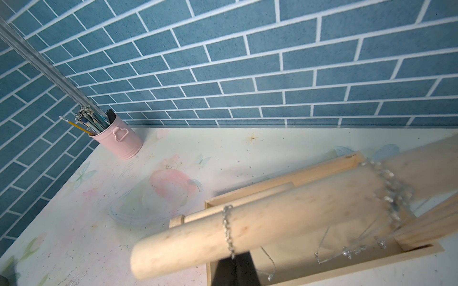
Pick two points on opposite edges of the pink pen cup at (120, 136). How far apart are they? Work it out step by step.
True size ~ 8.8 cm
Edges: (109, 149), (129, 128)
Size in pixels = sqrt((129 - 109)**2 + (149 - 128)**2) = 29 px
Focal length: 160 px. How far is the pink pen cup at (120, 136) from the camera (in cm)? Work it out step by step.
Depth = focal length * true size / size in pixels = 160 * 8.8 / 29 = 48.6 cm
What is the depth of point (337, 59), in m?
0.296
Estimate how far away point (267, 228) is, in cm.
6.7
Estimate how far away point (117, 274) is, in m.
0.332
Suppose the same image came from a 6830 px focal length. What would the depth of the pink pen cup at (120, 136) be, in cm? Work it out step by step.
Depth = focal length * true size / size in pixels = 6830 * 8.8 / 29 = 2072.6 cm
